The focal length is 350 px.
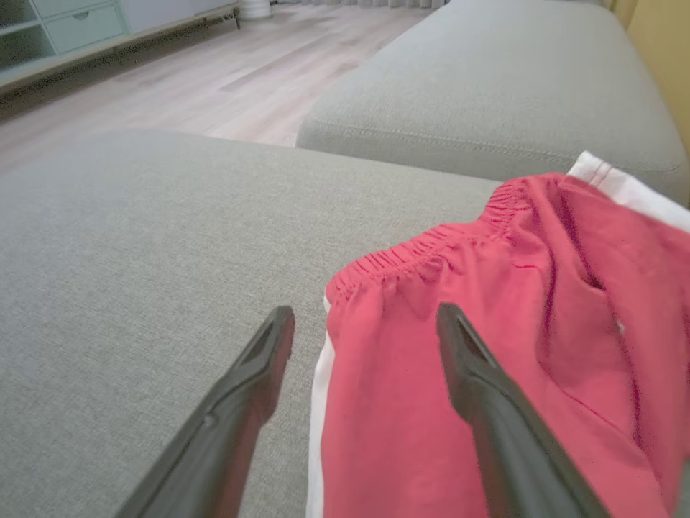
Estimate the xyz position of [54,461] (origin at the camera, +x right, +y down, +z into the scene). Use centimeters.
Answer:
(-13.6, 9.4, 15.9)

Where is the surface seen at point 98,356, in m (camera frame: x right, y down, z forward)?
(-0.138, 0.055, 0.198)

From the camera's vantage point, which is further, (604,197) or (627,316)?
(604,197)

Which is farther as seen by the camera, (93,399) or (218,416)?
(93,399)

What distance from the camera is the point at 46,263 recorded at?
0.871 ft

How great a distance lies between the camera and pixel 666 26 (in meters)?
0.719

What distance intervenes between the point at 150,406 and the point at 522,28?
98.3 centimetres

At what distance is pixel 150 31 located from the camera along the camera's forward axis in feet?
7.224

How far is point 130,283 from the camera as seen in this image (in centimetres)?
23.8

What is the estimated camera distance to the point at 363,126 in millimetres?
525

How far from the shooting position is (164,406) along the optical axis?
0.172 metres

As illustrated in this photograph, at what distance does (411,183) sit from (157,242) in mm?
214

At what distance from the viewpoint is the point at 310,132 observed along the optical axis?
563 millimetres

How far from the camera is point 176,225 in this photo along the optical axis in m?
0.285

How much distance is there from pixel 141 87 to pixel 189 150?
185.8cm

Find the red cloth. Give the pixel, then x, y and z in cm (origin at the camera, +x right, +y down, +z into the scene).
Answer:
(366, 321), at (0.9, 2.5, 14.1)

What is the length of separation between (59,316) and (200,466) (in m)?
0.225

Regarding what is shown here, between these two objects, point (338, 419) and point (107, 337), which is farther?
point (107, 337)
